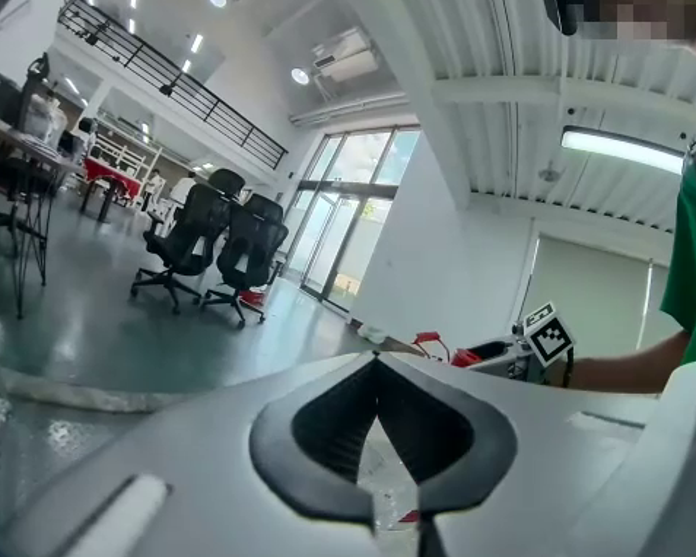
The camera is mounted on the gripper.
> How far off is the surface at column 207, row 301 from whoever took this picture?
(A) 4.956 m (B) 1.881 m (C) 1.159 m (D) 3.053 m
(B)
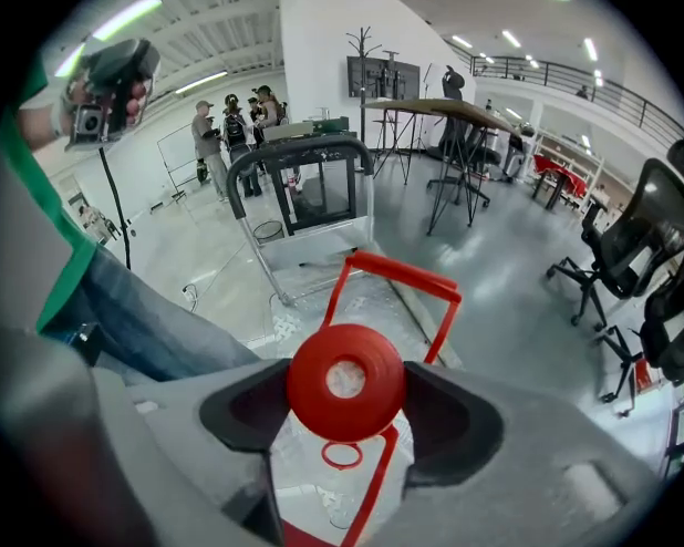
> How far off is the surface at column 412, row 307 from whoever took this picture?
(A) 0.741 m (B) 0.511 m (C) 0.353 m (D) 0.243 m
(A)
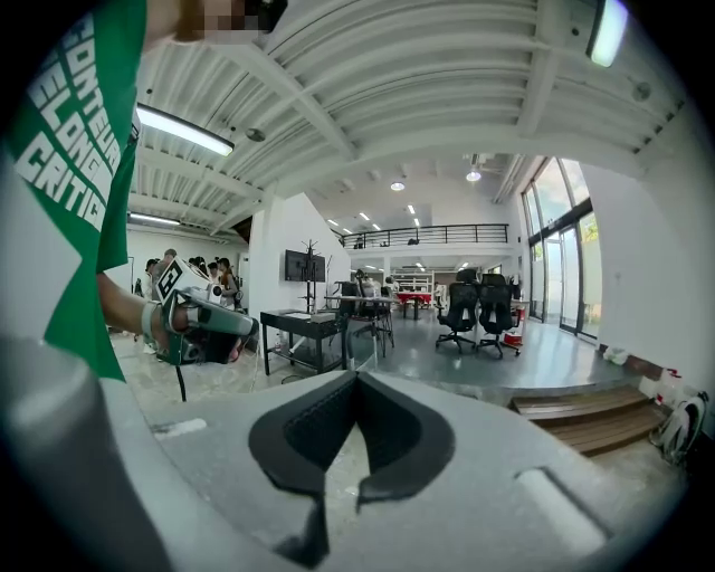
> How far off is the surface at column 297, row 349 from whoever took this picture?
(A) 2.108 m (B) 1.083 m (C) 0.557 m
(A)
